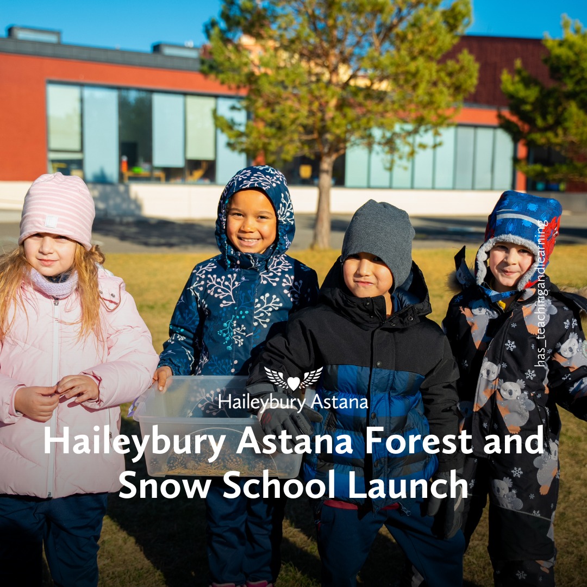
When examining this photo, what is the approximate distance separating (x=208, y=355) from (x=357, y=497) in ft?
2.78

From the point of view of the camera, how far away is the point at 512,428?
8.13 feet

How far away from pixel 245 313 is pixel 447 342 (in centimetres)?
82

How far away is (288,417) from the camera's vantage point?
218 centimetres

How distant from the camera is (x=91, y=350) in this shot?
2379mm

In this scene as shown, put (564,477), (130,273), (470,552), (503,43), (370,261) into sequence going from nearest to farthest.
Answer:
(370,261) → (470,552) → (564,477) → (130,273) → (503,43)

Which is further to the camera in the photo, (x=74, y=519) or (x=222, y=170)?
(x=222, y=170)

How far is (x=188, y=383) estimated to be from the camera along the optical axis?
2617 mm

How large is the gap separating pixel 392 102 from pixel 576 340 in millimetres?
11720

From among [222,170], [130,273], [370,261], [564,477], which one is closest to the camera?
[370,261]

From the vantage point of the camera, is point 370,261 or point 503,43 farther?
point 503,43

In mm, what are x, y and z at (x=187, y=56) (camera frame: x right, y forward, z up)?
(-4195, 26188, 9366)

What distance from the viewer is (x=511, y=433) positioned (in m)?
2.48

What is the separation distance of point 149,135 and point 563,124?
49.1ft

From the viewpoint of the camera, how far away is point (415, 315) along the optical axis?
7.56 ft

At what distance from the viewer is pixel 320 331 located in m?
2.31

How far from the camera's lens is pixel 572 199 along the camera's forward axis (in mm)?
33906

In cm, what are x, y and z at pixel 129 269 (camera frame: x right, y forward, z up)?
(-289, 1170, 42)

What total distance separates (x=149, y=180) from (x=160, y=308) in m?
18.8

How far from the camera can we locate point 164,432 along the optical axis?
227 cm

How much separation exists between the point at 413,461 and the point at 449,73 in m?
12.9

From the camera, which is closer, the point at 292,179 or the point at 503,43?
the point at 292,179

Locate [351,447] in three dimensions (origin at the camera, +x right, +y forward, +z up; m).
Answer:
(0.20, 2.26, -0.52)
